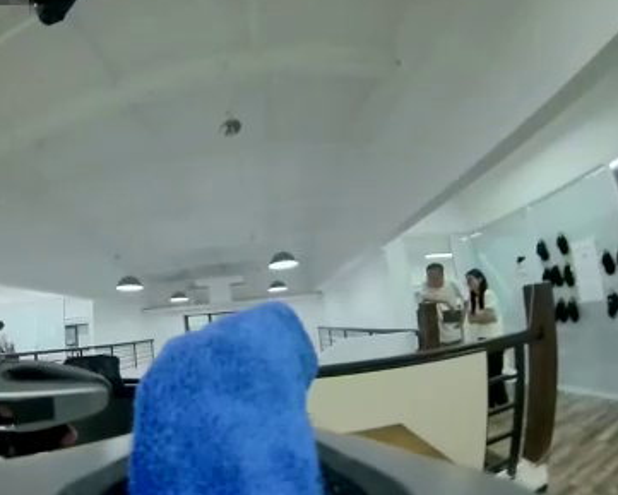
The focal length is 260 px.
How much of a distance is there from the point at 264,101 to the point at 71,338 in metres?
6.55

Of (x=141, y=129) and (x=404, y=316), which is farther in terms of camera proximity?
(x=404, y=316)

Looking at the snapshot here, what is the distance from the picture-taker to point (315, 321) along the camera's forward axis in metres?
7.78

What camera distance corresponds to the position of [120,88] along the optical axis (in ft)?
6.51

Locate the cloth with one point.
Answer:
(221, 468)

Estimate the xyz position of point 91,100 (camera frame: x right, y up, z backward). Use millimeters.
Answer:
(-2079, 1643, -1929)

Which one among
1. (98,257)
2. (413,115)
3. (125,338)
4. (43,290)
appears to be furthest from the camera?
(125,338)

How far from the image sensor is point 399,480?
0.06 meters

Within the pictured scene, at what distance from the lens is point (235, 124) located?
2.09 metres

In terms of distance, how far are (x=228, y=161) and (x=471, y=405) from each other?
3.59 metres

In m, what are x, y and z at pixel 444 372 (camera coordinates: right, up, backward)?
(0.669, -0.559, -1.125)

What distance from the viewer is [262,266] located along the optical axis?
6.72 m

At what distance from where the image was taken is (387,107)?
2.82 metres

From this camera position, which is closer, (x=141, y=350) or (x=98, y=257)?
(x=98, y=257)

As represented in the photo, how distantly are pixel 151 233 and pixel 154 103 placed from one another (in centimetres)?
268.9

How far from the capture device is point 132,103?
2.19 m

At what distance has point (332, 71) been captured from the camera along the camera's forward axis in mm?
2589

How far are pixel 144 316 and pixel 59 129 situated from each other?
5883 millimetres
